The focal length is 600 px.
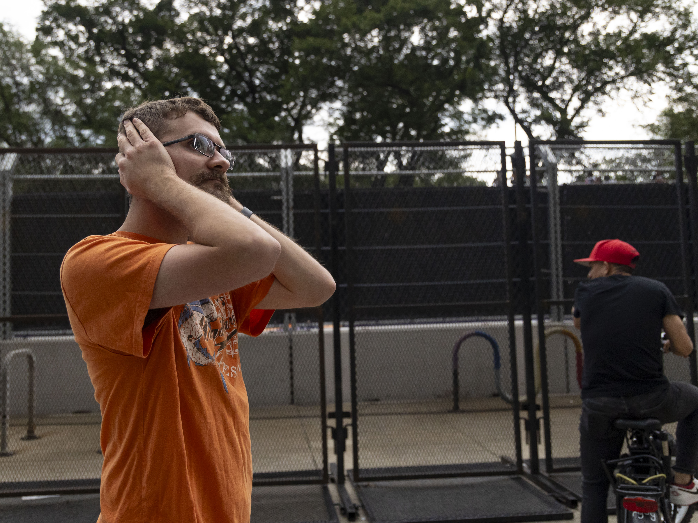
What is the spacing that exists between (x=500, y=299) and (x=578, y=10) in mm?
21543

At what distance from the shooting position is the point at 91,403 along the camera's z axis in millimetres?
5388

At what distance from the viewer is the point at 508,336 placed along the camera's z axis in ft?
18.3

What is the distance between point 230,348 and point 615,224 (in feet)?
16.5

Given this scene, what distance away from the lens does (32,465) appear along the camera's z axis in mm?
5057

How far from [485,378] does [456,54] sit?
18.0m

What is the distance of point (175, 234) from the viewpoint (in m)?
1.57

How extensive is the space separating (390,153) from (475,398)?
93.5 inches

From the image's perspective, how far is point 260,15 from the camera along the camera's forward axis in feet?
76.9

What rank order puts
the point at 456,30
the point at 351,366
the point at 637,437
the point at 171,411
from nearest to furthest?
the point at 171,411, the point at 637,437, the point at 351,366, the point at 456,30

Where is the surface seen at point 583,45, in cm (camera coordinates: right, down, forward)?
(892, -822, 2285)

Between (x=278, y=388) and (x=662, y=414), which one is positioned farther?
(x=278, y=388)

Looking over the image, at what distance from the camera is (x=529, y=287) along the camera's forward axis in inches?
216

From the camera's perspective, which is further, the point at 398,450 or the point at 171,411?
the point at 398,450

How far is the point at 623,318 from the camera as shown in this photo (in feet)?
11.5

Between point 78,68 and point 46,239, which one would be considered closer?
point 46,239

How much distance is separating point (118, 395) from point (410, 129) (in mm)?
20972

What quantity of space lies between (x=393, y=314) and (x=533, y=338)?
266cm

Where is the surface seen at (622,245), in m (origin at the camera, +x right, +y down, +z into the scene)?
(1.66, -0.10, 3.66)

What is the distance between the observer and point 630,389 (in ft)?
11.4

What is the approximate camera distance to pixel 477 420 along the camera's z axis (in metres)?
5.64

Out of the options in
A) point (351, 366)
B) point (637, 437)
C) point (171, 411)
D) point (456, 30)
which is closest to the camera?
point (171, 411)

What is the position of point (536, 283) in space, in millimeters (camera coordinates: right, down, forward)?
(1601, 190, 5125)
